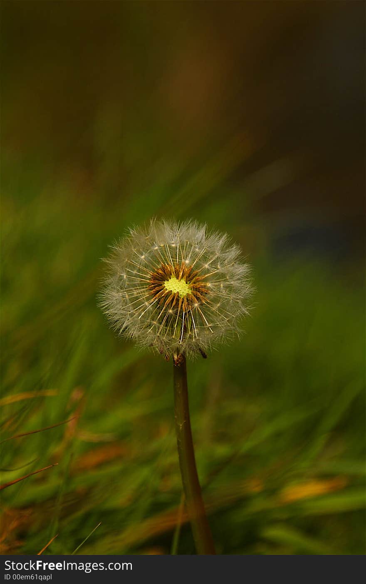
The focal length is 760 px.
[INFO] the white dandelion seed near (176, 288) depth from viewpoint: 19.9 cm
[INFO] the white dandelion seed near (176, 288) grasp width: 4.0 cm
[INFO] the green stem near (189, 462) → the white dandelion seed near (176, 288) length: 4.5 cm
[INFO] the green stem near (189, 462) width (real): 0.4 cm
